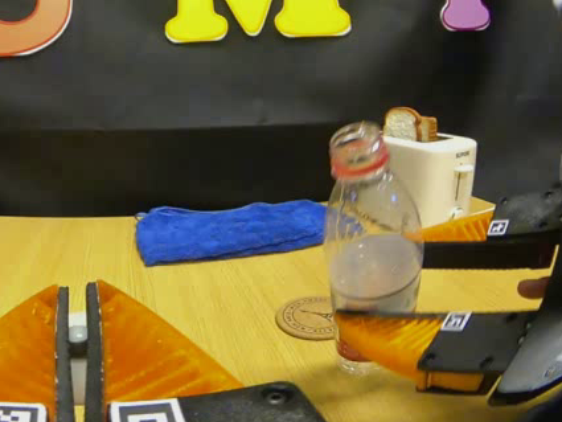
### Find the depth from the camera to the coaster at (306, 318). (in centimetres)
I'd say 45.3 cm.

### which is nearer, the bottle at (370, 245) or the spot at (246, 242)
That's the bottle at (370, 245).

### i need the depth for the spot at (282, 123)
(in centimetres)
Its depth is about 75.2 cm.

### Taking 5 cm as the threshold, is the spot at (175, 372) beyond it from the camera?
Yes

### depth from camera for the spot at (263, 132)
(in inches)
About 29.6 in from the camera.

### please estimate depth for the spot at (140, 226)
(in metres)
Around 0.648 m.

